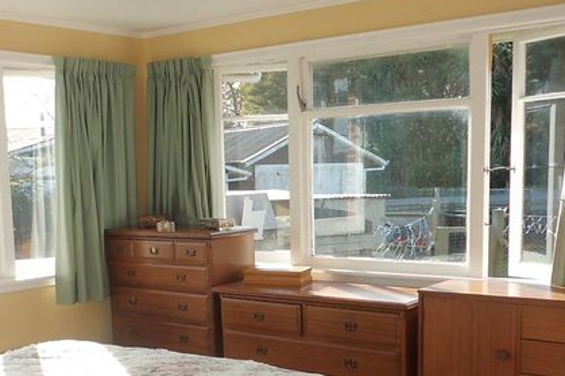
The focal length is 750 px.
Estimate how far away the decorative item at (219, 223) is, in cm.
472.8
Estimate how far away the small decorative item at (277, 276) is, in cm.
449.8
